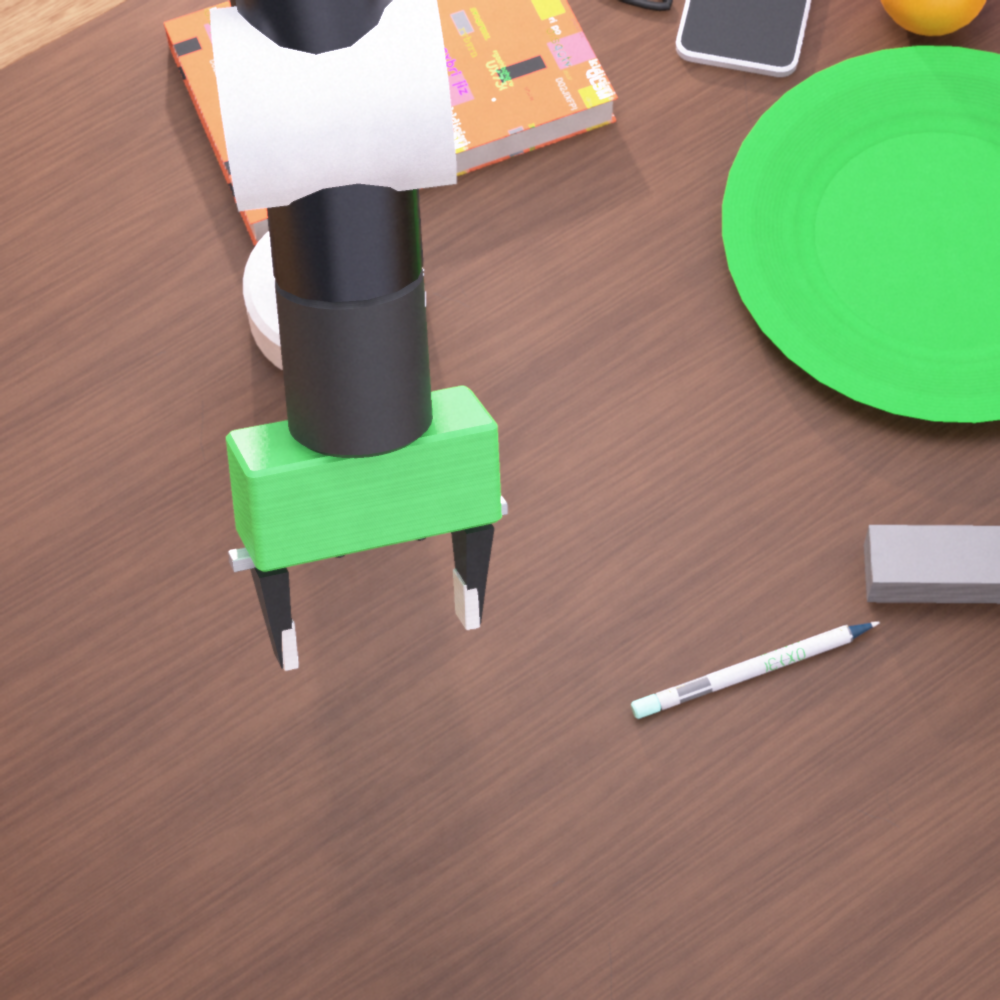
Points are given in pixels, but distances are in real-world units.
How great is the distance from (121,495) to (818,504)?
0.371 meters

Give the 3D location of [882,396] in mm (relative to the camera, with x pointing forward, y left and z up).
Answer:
(1307, -205, 55)

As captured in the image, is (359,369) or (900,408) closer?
(359,369)

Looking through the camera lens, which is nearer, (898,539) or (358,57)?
(358,57)

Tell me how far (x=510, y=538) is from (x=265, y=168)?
44.4 cm

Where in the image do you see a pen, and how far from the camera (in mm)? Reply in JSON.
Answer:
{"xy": [748, 669], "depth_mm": 1242}

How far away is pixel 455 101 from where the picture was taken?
138.9 centimetres

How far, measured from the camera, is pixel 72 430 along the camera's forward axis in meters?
1.322

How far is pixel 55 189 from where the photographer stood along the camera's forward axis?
139.3cm

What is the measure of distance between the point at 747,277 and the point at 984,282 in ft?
0.434

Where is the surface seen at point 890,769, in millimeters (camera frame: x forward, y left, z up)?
(1226, -196, -135)

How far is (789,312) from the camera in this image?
133.4 cm

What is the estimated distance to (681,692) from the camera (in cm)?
123.7

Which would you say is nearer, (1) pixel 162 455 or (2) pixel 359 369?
(2) pixel 359 369

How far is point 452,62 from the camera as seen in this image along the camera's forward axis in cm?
140.2

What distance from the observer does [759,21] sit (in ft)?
4.692

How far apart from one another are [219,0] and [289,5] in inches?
24.15

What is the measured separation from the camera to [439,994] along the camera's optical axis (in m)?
1.177
